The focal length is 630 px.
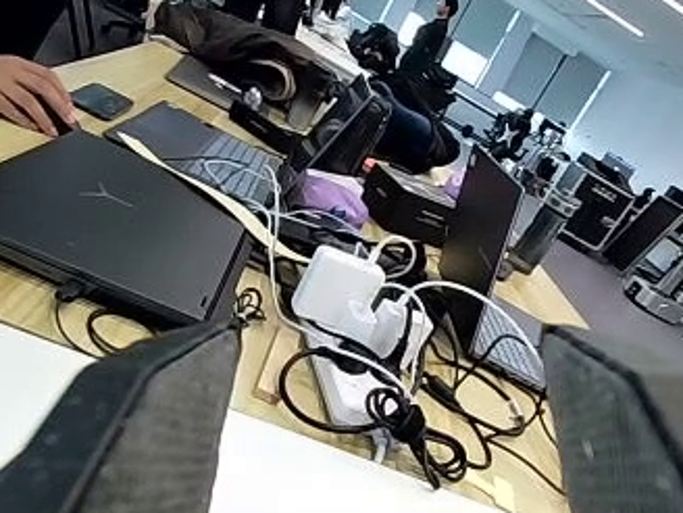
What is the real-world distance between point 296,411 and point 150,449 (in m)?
0.483

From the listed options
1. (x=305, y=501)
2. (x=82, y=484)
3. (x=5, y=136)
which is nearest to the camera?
(x=82, y=484)

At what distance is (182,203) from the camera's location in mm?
790

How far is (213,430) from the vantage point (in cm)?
9.1

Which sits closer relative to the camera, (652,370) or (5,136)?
(652,370)

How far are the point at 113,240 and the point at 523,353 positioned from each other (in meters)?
0.627

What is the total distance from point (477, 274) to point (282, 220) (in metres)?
0.295

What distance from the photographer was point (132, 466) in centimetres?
6.7

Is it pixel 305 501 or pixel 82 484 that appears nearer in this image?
pixel 82 484

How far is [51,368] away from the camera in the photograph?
45.3 cm

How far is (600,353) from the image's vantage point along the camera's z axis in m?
0.077

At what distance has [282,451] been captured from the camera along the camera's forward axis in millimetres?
486

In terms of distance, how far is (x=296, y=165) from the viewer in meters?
1.094

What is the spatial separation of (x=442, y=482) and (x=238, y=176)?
0.647 metres

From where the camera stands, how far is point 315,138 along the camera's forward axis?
1.117 metres

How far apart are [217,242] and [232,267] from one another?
0.053 metres

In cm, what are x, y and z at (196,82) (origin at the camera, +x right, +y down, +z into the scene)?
(-32.7, -39.3, 153.3)

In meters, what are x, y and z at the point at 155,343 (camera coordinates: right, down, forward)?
(-0.024, 0.011, 0.084)

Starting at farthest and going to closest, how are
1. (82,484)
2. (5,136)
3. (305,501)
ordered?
(5,136) → (305,501) → (82,484)

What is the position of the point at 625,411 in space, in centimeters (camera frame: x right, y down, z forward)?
(3.2, 1.7, 6.7)

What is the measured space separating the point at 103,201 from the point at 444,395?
1.398 feet

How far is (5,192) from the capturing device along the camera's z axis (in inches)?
24.02
